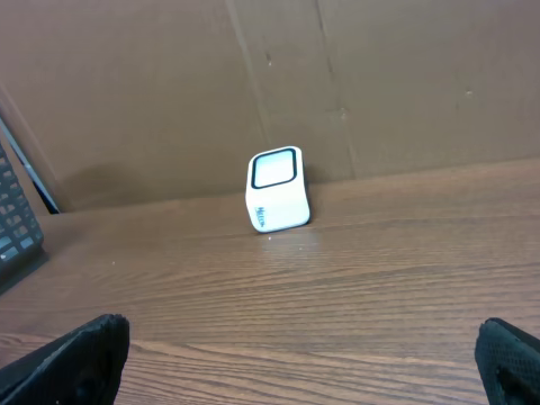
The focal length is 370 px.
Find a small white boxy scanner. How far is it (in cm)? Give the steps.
Location: (276, 196)
Endpoints: (247, 193), (305, 185)
Size in pixels = √((305 − 247)² + (193 − 185)²) = 59 px
True size ≈ 8.7 cm
Depth = focal length × true size / size in pixels = 370 × 8.7 / 59 = 54.6 cm
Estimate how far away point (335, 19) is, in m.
0.543
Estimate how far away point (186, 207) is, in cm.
74.8
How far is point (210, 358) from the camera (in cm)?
35.2
